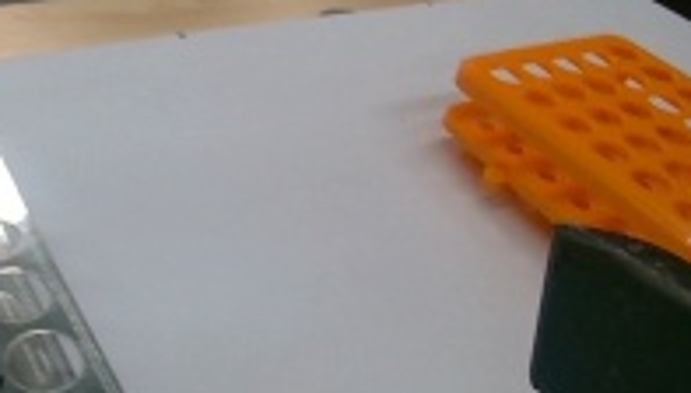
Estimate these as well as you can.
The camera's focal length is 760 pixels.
How far does the camera sit from point <338, 296>? Roughly is fine. Reply in plain English.
Answer: The z-distance from the camera to point <338, 296> is 0.32 metres.
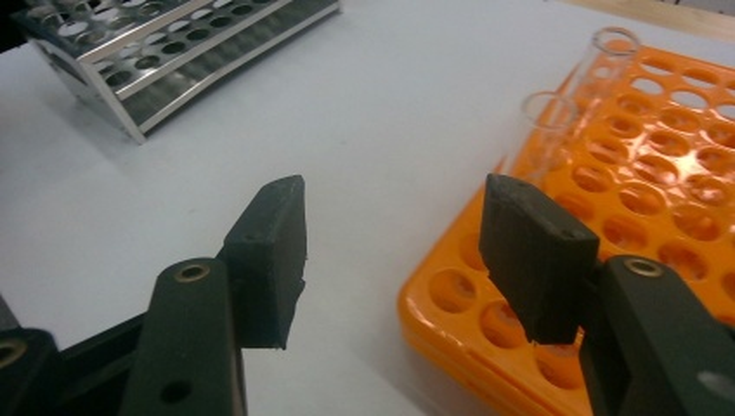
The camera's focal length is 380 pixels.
How far does the camera sit from point <104, 255>? Roughly is fine. Reply in plain English.
Answer: The z-distance from the camera to point <104, 255> is 0.23 metres.
